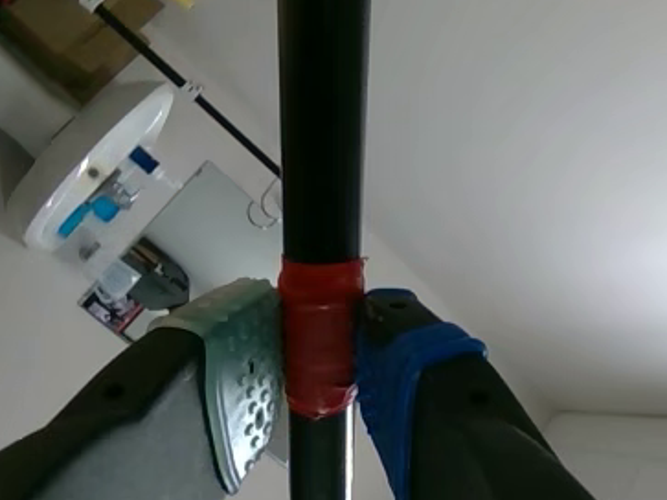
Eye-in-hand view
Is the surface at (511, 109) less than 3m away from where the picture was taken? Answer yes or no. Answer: yes
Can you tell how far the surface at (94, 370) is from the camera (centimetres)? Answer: Somewhere near 223.2cm.
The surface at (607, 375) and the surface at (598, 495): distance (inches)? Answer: approx 15.7in
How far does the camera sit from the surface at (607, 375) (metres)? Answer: 2.329m from the camera.
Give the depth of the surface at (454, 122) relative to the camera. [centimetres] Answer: The depth is 181.8cm.
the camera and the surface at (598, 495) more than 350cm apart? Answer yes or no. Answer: no
